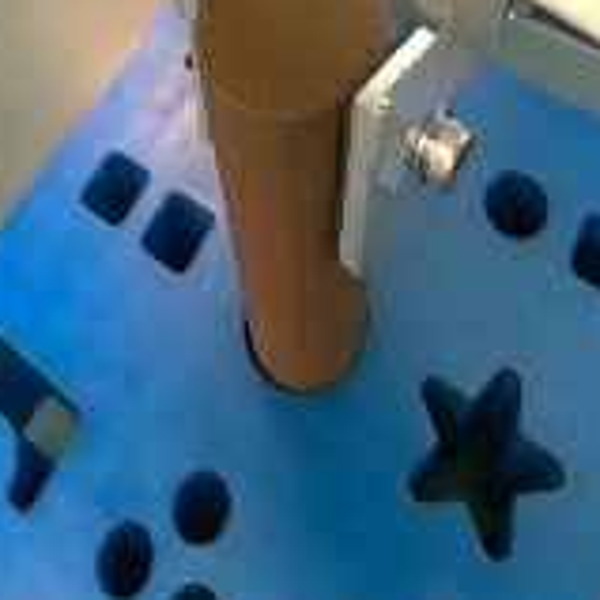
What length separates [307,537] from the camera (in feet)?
0.584

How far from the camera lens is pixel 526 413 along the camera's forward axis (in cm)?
18.8

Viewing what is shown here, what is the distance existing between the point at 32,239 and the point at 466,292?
16.4cm

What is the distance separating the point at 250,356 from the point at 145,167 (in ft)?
0.254

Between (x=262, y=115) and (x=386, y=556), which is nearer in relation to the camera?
(x=262, y=115)

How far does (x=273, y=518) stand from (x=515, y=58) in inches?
8.77

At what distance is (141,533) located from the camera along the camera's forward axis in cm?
19.0

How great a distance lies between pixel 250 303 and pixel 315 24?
2.61 inches

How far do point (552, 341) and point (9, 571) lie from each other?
0.598ft

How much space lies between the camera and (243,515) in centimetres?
18.2

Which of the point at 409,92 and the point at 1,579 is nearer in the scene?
the point at 409,92

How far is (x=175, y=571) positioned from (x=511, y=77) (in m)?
0.186

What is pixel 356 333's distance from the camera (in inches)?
7.17

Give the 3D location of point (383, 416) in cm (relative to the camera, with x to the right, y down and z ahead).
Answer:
(2.6, 2.8, 19.0)

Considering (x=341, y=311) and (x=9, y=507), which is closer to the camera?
(x=341, y=311)

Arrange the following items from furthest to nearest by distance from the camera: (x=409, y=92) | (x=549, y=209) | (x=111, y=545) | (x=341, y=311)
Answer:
(x=549, y=209) > (x=111, y=545) > (x=341, y=311) > (x=409, y=92)

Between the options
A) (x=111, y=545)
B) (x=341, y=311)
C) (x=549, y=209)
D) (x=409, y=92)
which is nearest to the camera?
(x=409, y=92)

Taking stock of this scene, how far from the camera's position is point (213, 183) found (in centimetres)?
22.8

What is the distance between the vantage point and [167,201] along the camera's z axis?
22.8cm

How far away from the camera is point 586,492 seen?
0.584 feet

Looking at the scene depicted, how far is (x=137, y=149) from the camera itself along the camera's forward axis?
23.7cm

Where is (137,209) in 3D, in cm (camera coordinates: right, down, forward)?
(-6.4, -2.7, 22.6)

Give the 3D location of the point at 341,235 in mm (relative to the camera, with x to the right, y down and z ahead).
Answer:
(9, -11, 133)
